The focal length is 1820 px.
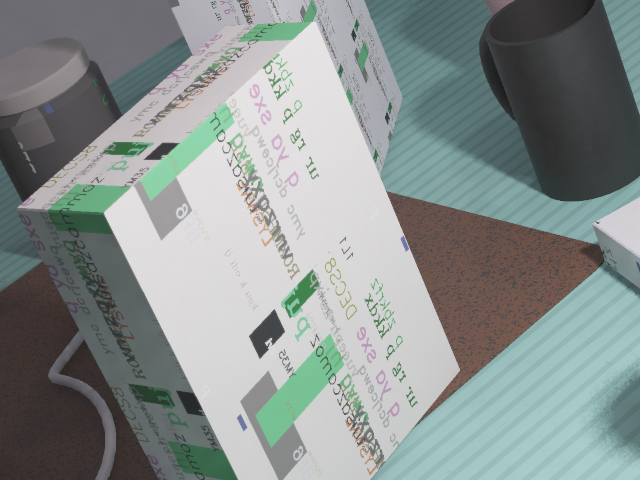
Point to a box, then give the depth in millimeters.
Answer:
(245, 270), 821 millimeters

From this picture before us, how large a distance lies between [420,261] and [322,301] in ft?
0.662

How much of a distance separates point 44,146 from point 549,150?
0.336 metres

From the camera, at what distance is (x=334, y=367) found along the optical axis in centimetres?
87.0

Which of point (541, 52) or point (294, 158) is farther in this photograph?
point (541, 52)

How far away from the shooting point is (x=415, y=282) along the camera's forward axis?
2.996 ft

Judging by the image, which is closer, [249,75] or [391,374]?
[249,75]

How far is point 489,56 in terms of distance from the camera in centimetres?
108.5

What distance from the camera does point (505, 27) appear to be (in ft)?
3.445

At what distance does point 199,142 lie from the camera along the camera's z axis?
0.795 m

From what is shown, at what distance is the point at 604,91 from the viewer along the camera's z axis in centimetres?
101.6

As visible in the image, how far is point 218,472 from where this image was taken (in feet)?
2.723

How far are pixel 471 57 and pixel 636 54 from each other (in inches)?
5.24

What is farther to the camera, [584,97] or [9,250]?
[9,250]

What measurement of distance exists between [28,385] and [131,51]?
2.824 metres

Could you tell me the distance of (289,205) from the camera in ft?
2.757

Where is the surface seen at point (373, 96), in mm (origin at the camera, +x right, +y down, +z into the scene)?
(35, -93, 1184)

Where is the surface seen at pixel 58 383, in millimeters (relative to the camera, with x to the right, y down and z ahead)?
(-156, 85, 1085)
